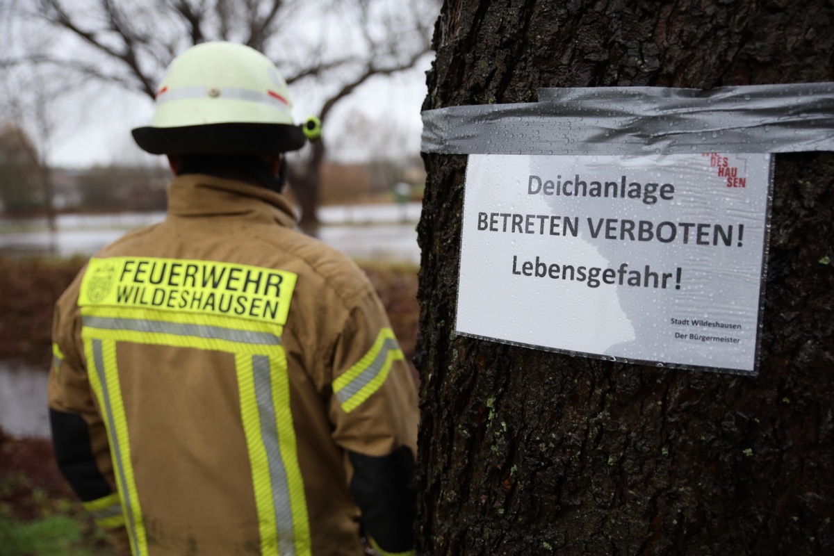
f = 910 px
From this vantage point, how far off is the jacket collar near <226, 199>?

141.2cm from the camera.

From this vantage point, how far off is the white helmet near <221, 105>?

148.7cm from the camera.

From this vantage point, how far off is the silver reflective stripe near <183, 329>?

133.8cm from the camera.

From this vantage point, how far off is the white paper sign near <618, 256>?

92.9cm from the camera.

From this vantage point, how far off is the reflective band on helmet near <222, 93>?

149.7cm from the camera.

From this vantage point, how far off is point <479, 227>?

100.3cm from the camera.

